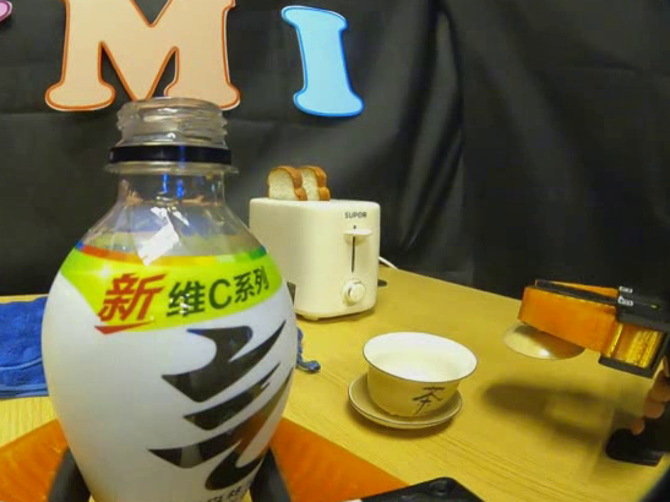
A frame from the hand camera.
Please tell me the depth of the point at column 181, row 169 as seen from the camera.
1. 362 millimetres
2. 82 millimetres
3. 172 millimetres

2.

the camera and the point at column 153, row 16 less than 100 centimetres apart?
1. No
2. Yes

2.

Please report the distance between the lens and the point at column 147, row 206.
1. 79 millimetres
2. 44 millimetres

1.

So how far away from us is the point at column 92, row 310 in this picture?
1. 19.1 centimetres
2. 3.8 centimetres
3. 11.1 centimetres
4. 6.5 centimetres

4.

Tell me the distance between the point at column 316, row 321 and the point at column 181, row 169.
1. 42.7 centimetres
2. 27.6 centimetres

1.

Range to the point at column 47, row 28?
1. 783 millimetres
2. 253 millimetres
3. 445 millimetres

3.

